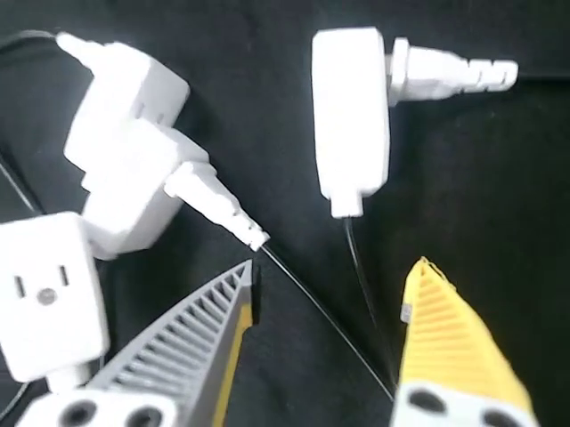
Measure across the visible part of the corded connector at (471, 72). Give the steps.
Physical size ≈ 3.9 cm
Edge pixels: (389, 72), (517, 72)
Size in the image = 517 - 389 = 128 px
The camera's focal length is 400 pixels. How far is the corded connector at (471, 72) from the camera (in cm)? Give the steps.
Distance from the camera = focal length · physical size / size in the image = 400 · 3.9 / 128 = 12.2 cm
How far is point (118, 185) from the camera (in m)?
0.14
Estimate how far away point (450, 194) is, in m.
0.13
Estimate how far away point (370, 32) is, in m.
0.12
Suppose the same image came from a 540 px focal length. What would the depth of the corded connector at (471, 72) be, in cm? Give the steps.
Distance from the camera = focal length · physical size / size in the image = 540 · 3.9 / 128 = 16.5 cm
